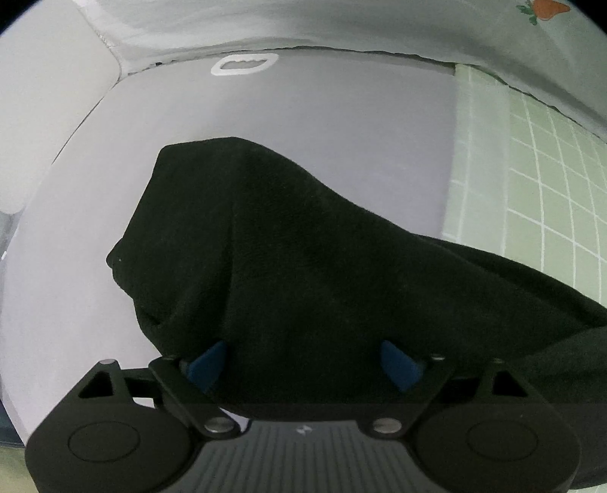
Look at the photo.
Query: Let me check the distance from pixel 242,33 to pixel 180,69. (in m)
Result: Approximately 0.114 meters.
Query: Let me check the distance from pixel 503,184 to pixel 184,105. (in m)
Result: Approximately 0.335 meters.
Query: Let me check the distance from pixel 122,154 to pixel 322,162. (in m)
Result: Approximately 0.252 meters.
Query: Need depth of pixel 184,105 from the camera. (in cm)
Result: Approximately 27.5 centimeters.
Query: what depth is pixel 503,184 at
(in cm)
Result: Approximately 17.9 centimeters.
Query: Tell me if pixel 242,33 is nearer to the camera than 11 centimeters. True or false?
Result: False.
